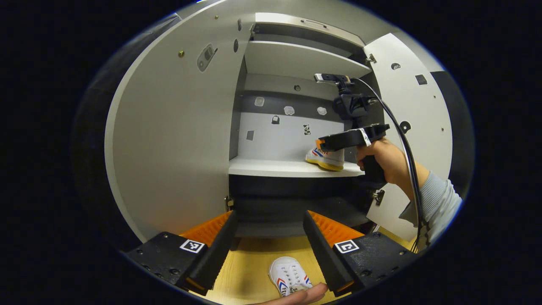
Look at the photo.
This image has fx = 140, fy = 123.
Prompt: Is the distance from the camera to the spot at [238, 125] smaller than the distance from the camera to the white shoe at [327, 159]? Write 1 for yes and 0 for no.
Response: 0

